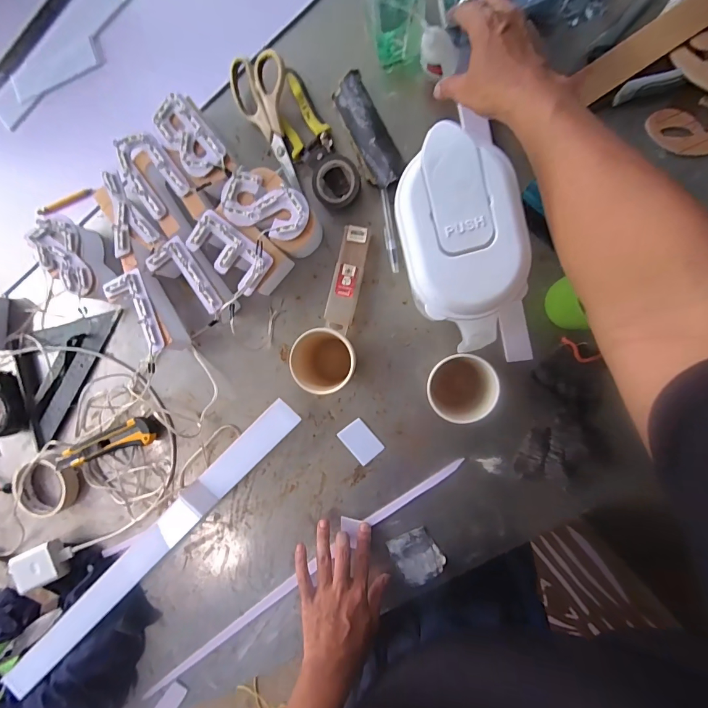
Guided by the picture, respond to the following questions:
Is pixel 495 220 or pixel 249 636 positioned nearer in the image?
pixel 495 220

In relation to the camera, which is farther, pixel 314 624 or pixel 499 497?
pixel 499 497

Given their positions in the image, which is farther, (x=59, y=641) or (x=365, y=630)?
(x=59, y=641)

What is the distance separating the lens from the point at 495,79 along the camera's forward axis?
36.8cm

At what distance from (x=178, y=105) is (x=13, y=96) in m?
0.28

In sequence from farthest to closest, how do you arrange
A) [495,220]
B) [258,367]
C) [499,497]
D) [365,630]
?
[258,367] > [499,497] > [365,630] > [495,220]

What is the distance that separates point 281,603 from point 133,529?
0.823 feet

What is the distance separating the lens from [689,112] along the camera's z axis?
45.5cm

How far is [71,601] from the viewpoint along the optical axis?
0.54 m

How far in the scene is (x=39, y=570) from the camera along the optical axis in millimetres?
537

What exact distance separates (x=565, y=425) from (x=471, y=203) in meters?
0.29

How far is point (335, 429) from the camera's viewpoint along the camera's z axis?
51.3cm

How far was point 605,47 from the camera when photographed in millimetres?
465

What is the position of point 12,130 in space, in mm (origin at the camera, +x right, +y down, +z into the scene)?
(-499, -324, 564)

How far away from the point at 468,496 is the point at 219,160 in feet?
1.73

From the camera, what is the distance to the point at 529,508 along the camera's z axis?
18.45 inches

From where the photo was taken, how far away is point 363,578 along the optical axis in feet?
1.52

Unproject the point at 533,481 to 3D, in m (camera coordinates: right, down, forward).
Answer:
(0.223, 0.160, 0.467)

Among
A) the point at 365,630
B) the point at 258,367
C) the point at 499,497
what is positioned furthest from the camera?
the point at 258,367

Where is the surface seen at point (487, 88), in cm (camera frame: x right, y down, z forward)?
(12.5, -24.9, 37.7)

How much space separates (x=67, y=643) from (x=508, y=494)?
67.4 cm

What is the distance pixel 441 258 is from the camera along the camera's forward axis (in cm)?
31.1

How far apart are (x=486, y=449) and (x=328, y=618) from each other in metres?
0.28
